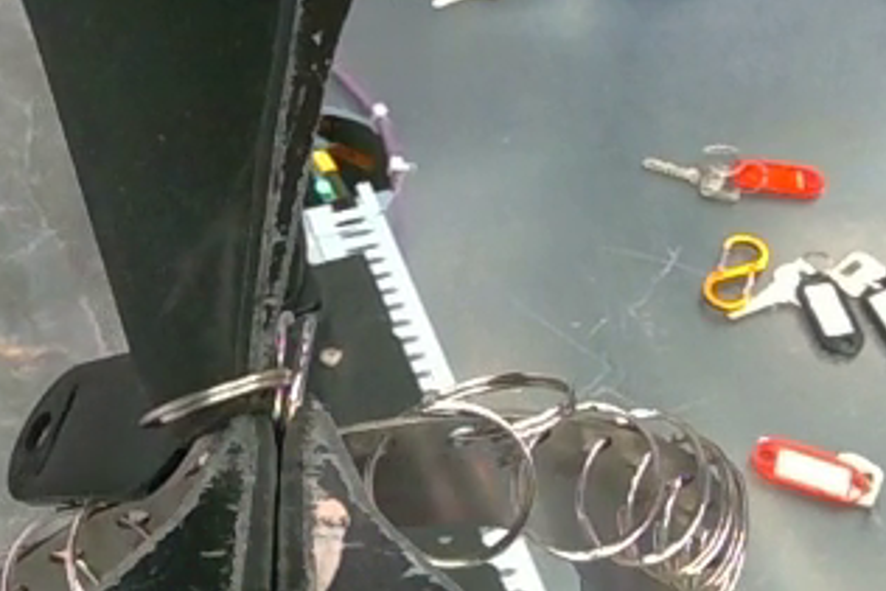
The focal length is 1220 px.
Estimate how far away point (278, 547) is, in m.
0.10
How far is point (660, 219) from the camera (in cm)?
64.0
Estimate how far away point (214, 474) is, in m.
0.12
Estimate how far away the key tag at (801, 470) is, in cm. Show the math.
True span ≈ 5.4 cm
Endpoints: (754, 459), (882, 489)
Span in the image = √((882 - 754)² + (489 - 459)²) = 131 px
Distance = focal length × true span / span in the image = 1220 × 5.4 / 131 = 50.3 cm
